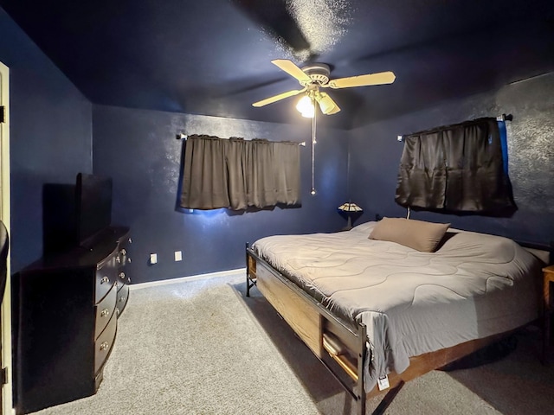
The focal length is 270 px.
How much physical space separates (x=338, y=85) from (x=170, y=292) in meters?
2.95

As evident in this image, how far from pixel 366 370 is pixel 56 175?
2648 millimetres

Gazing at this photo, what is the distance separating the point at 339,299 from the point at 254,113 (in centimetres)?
293

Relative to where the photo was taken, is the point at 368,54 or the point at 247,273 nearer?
the point at 368,54

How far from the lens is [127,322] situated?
258 centimetres

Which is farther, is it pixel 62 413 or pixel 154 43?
pixel 154 43

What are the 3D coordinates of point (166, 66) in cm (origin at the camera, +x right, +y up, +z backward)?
(-102, 131, -248)

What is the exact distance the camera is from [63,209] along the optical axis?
2.27 m

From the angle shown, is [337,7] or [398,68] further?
[398,68]

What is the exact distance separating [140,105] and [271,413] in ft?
11.2

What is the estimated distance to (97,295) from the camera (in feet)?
5.72

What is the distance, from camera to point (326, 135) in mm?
4418

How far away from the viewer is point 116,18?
1.84 metres

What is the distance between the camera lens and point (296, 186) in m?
4.22

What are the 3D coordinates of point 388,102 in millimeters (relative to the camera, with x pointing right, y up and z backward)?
(1408, 1331, -3387)

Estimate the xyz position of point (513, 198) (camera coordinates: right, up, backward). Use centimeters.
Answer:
(226, 9, -255)

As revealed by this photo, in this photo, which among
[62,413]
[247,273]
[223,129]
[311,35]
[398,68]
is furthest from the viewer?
[223,129]

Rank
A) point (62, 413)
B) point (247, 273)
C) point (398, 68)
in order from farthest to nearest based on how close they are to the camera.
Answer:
point (247, 273) → point (398, 68) → point (62, 413)

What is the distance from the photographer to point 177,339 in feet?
7.52

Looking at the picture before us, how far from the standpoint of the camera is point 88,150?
308 centimetres

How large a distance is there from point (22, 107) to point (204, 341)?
212 cm

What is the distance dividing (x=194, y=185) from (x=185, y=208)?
1.15ft

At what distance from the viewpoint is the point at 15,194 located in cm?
165
